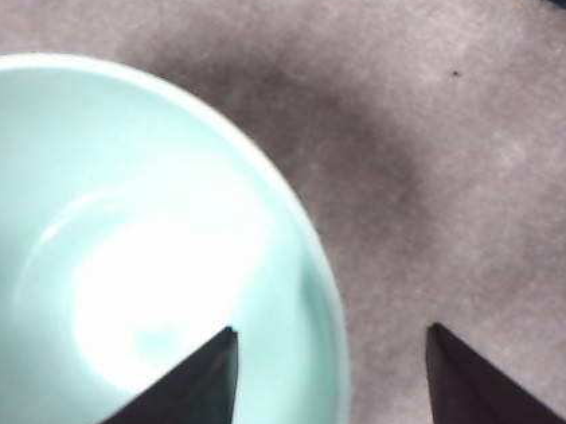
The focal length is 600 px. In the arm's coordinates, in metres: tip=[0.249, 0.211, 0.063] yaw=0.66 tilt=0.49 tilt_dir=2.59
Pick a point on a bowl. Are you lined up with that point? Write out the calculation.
Bowl: at (90, 283)
Going straight down, the gripper lands at: (334, 346)
Offset right in the image ≈ -0.072 m
Offset up in the image ≈ 0.009 m
Image right, in the arm's axes = (cos(yaw), sin(yaw)) = (cos(0.66), sin(0.66)) = (0.790, 0.613)
Image up, in the arm's axes = (-sin(yaw), cos(yaw)) = (-0.613, 0.790)
Move = offset right × image right + offset up × image up = -0.072 × (0.790, 0.613) + 0.009 × (-0.613, 0.790) = (-0.062, -0.037) m
Target = tip + move = (0.249, 0.211) + (-0.062, -0.037) = (0.187, 0.174) m
Length of the move = √((-0.062)² + (-0.037)²) = 0.072 m
Lined up (within 0.02 m)? 0.072 ≥ 0.02, so no
